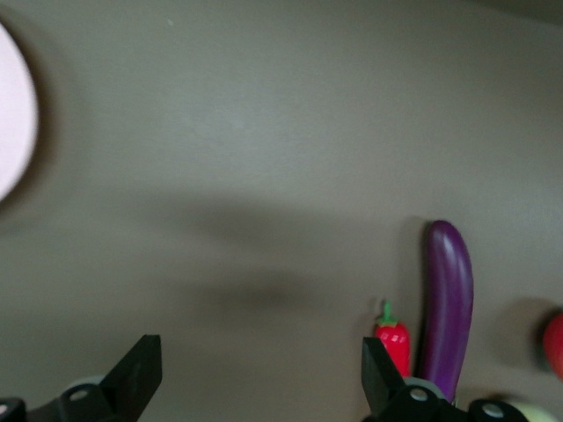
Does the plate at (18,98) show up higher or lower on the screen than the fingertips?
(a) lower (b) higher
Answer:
b
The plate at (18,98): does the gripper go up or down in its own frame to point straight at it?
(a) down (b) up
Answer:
b
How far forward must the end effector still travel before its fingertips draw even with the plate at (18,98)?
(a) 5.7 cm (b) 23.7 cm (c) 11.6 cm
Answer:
c
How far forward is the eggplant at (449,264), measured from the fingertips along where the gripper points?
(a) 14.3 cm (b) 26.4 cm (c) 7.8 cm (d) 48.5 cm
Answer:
a
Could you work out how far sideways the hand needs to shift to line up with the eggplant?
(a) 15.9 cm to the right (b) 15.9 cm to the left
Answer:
a
